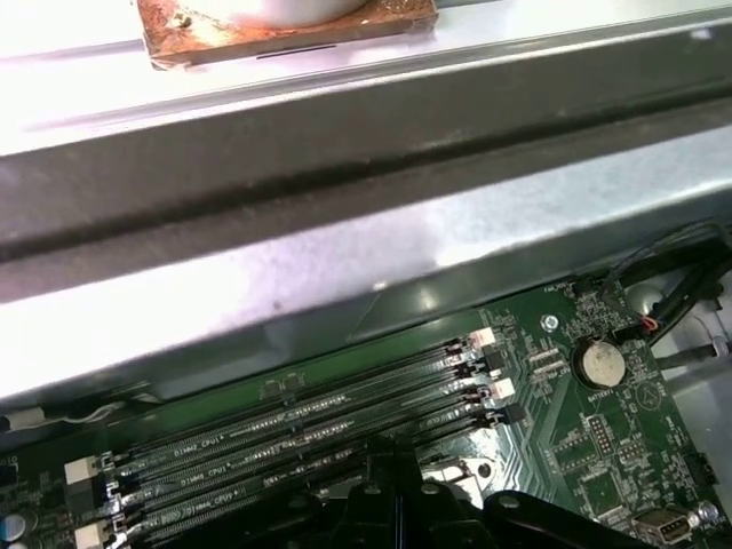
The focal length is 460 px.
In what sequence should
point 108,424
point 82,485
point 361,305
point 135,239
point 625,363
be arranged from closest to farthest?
point 135,239 → point 361,305 → point 82,485 → point 108,424 → point 625,363

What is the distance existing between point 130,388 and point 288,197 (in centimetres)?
13.5

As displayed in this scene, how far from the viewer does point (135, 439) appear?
164 mm

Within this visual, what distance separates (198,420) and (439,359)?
0.318ft

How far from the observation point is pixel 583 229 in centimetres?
4.4

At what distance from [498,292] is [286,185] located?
0.163 metres

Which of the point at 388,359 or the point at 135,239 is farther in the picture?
the point at 388,359

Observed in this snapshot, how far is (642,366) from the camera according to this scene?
0.203 meters

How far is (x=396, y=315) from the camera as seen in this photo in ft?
0.520

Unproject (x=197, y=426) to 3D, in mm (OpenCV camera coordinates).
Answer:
(-62, 55, 169)

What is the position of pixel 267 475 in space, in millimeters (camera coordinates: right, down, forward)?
(-36, 73, 167)

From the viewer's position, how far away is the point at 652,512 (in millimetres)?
185

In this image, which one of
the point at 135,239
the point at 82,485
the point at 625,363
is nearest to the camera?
the point at 135,239

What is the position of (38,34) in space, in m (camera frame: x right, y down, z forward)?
(-0.161, -0.121, 0.223)

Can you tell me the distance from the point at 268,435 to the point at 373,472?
0.061 metres

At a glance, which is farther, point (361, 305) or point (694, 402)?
point (694, 402)

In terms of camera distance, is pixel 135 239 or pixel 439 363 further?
pixel 439 363

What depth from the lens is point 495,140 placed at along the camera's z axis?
4.3 cm

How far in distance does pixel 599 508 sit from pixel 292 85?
0.244 meters

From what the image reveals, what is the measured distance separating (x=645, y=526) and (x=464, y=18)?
10.71 inches

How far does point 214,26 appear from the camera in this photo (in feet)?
0.751

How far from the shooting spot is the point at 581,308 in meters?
0.207

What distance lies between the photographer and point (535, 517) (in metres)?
0.097
